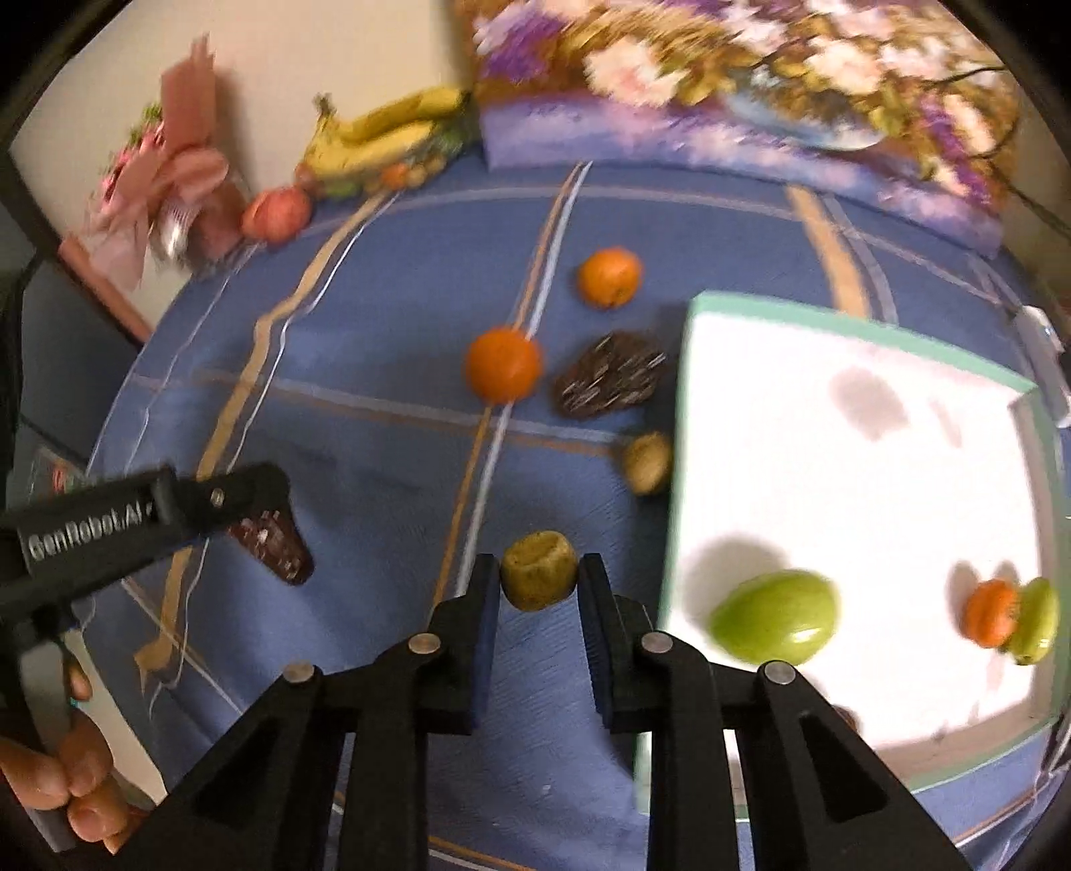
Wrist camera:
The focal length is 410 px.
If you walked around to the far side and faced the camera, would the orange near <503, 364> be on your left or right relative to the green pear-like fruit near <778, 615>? Right.
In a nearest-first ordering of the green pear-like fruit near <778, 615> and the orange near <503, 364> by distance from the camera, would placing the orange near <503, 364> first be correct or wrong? Wrong.
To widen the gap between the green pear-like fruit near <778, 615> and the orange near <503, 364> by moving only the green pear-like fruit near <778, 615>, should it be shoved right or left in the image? Right.
